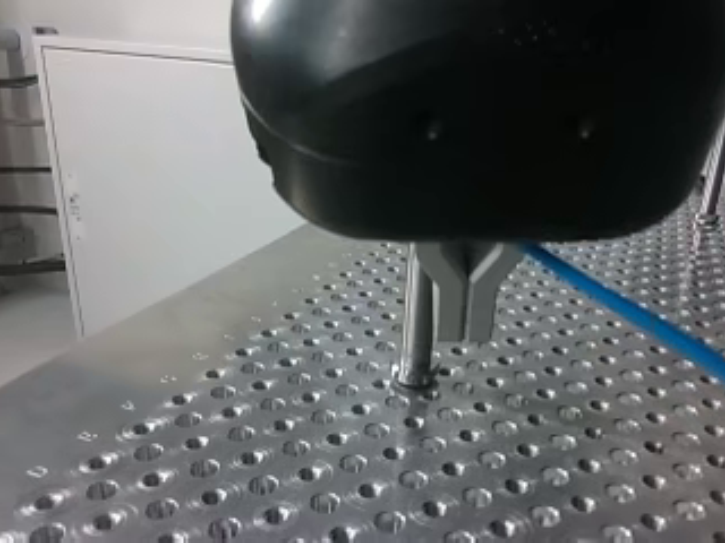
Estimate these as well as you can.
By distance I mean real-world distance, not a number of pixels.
The point at [587, 501] and the point at [173, 421] sit about 5.4 inches from each other.
The point at [608, 326] and the point at [32, 340] sit about 66.6 inches from each other.
The point at [189, 125] and the point at [306, 342] sit about 47.2 inches from each other.
Of the point at [32, 340] and the point at [189, 125], the shallower in depth is the point at [189, 125].
